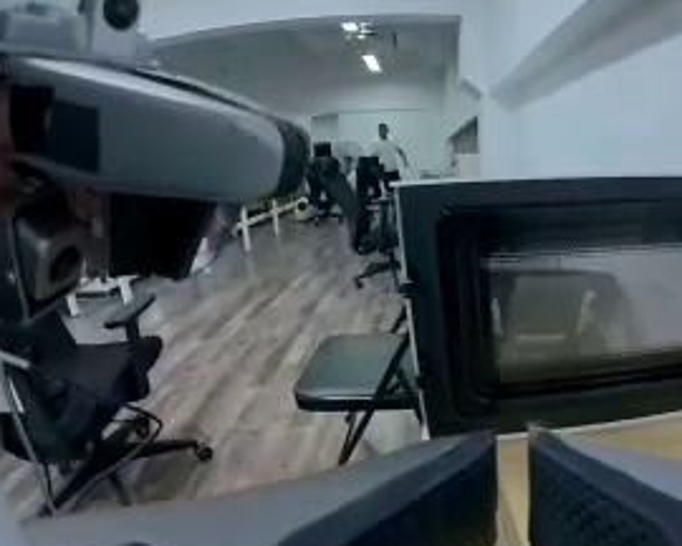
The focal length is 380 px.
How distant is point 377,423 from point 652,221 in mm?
1402

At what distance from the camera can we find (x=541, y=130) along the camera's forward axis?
1803mm

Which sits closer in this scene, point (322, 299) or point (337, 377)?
point (337, 377)

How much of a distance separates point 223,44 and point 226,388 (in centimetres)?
434.3

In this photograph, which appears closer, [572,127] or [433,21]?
[572,127]

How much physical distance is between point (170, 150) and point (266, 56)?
17.152ft

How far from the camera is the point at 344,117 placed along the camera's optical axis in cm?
448.9

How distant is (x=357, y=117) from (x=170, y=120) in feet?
15.409

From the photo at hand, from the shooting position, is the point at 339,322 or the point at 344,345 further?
the point at 339,322

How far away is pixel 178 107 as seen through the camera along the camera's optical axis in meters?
0.107

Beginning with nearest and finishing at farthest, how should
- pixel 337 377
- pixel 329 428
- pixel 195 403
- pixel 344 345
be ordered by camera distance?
pixel 337 377, pixel 344 345, pixel 329 428, pixel 195 403

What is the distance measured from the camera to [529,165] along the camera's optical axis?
6.857 feet

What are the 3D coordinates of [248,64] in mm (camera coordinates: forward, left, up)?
(4654, 1283, 2514)

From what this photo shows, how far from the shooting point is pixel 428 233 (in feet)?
0.974

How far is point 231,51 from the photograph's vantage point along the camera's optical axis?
15.224 feet

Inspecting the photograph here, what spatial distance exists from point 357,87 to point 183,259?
4708 mm

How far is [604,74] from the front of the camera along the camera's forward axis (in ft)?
3.383

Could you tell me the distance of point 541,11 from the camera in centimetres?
122.6

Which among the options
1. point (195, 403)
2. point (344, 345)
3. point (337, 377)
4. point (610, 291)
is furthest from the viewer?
point (195, 403)

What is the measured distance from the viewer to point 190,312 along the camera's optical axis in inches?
121.63

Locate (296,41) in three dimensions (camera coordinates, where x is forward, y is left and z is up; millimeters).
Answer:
(4396, 695, 2726)

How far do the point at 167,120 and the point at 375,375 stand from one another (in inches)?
41.57

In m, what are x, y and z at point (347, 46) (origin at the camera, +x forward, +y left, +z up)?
(4.250, 0.081, 2.638)
